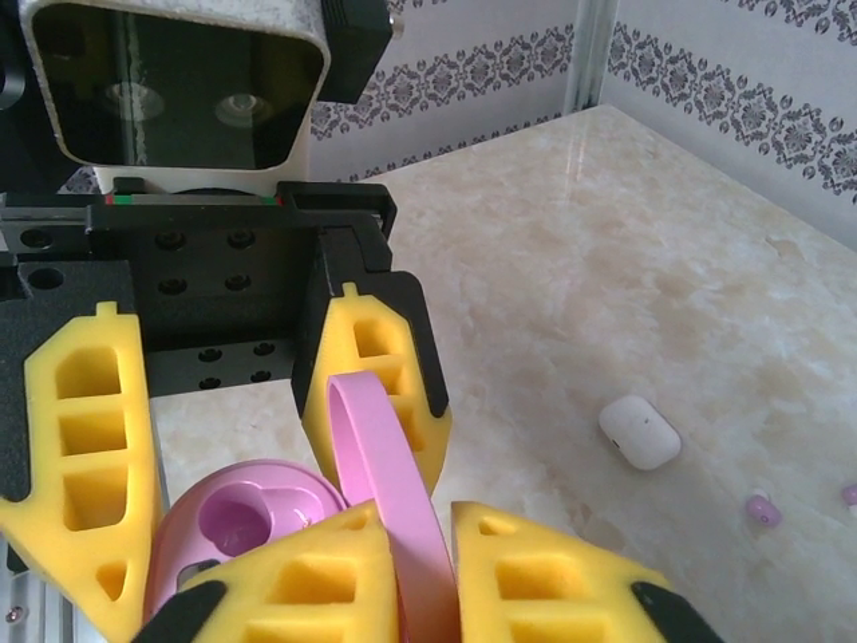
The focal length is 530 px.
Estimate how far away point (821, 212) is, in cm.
58.6
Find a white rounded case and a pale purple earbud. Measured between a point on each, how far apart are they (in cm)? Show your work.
White rounded case: at (640, 433), depth ~ 40.4 cm
Pale purple earbud: at (762, 509), depth ~ 37.3 cm
Offset in the image plane ~ 9.0 cm
Depth offset = 40.4 - 37.3 = 3.1 cm
Distance = sqrt(offset in the image plane**2 + depth offset**2) = sqrt(9.0**2 + 3.1**2) = 9.5 cm
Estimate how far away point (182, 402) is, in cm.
47.4
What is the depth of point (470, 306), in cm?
53.3
